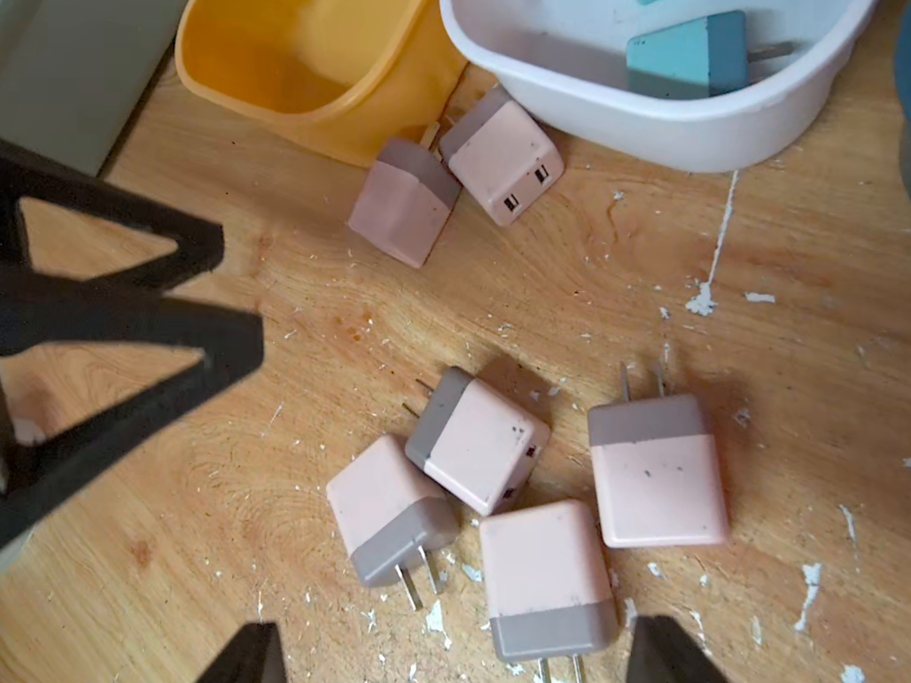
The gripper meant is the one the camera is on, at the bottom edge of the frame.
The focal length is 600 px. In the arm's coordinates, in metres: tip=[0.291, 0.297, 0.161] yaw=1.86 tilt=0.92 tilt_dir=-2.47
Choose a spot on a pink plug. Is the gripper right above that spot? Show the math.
Pink plug: at (547, 578)
Where the gripper would land: (624, 603)
Gap right in the picture: about -0.023 m
Gap up in the picture: about 0.008 m
Picture right, in the arm's axes = (cos(yaw), sin(yaw)) = (cos(1.86), sin(1.86)) = (-0.285, 0.958)
Picture up, in the arm's axes = (-sin(yaw), cos(yaw)) = (-0.958, -0.285)
Move = gap right * picture right + gap up * picture up = -0.023 * (-0.285, 0.958) + 0.008 * (-0.958, -0.285) = (-0.001, -0.024) m
Target = tip + move = (0.291, 0.297) + (-0.001, -0.024) = (0.290, 0.273) m
Length of the move = sqrt((-0.001)^2 + (-0.024)^2) = 0.024 m
Lined up (within 0.02 m)? 0.024 >= 0.02, so no
